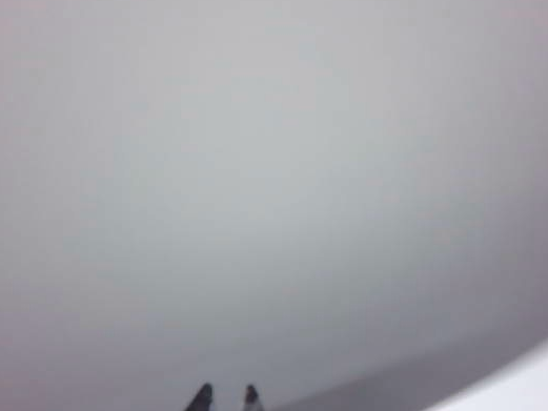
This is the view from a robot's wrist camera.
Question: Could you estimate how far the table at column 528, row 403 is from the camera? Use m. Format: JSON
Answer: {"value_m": 0.57}

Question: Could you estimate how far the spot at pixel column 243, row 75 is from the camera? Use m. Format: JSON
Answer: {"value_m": 0.67}

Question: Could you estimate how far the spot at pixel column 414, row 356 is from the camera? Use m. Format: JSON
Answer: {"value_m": 0.98}

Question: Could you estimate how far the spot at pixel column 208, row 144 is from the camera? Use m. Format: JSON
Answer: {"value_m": 0.69}

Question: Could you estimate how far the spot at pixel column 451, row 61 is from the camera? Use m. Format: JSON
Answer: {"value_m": 0.75}

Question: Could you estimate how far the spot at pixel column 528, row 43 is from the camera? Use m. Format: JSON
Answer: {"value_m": 0.78}

